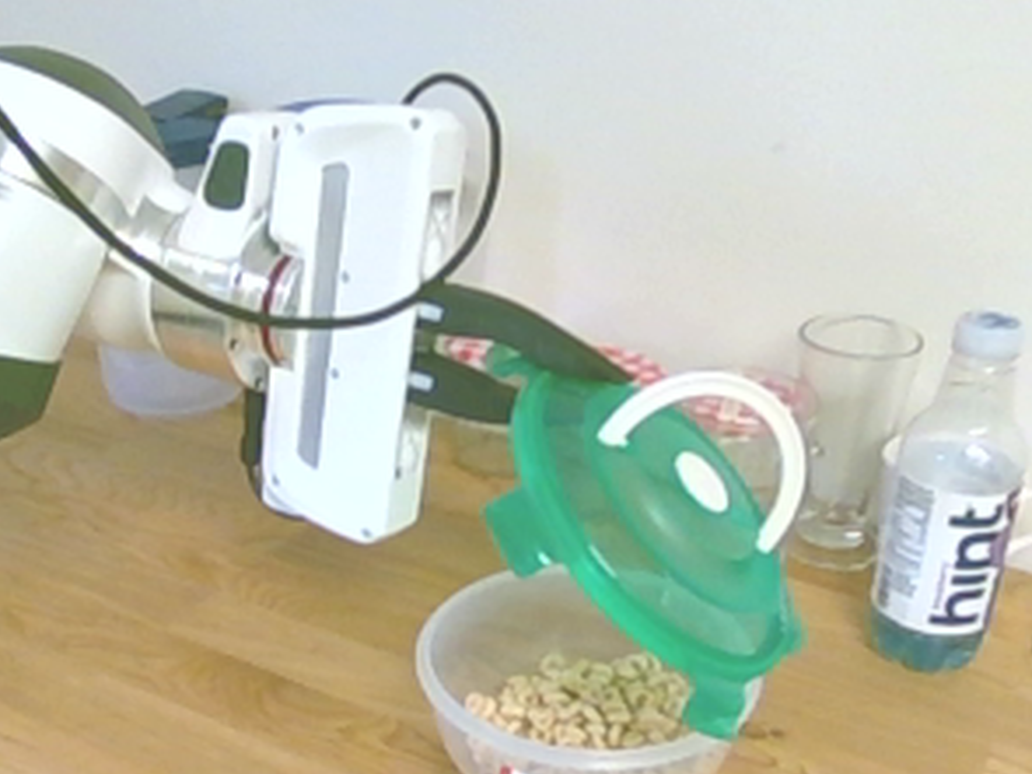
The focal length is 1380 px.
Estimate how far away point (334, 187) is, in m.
0.617
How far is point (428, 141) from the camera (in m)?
0.595
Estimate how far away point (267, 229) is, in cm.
62.4
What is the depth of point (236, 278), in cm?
62.9
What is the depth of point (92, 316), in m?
0.678
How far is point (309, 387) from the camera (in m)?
0.653
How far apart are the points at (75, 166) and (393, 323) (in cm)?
15.3
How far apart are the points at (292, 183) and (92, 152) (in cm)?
8.7
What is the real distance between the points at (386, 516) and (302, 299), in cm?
10.9
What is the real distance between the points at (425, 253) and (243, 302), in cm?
8.8
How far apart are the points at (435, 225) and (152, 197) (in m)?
0.137
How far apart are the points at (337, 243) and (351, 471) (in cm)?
10.6
